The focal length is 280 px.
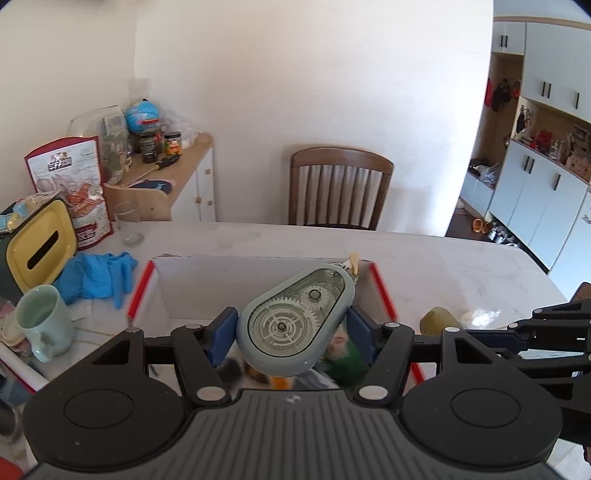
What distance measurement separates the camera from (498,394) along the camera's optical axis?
0.05 meters

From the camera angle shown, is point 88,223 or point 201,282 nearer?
point 201,282

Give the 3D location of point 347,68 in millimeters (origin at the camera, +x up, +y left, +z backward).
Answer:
(722, -221, -941)

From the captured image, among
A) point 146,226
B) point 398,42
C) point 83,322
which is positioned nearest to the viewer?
point 83,322

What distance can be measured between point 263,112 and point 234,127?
135 millimetres

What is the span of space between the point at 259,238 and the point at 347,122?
795 millimetres

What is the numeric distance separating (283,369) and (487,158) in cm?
347.7

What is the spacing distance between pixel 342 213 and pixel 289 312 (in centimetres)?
114.5

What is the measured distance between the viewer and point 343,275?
6.53 inches

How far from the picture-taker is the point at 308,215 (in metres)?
1.24

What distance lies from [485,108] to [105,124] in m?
3.37

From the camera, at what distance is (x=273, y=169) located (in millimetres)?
1181

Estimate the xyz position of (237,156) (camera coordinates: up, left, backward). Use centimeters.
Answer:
(38.3, 23.8, -113.1)

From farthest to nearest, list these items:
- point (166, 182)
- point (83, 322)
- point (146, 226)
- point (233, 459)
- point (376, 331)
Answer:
point (166, 182), point (146, 226), point (83, 322), point (376, 331), point (233, 459)

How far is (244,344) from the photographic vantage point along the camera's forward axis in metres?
0.13

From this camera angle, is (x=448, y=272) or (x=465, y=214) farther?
(x=465, y=214)

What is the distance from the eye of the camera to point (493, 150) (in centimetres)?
241.5

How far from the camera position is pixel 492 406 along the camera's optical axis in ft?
0.14

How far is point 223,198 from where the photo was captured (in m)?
1.24

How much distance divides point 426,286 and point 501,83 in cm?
323.9

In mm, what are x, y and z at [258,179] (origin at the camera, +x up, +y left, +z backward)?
(294, 152, -1201)

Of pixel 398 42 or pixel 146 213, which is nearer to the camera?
pixel 146 213

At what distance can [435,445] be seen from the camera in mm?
38
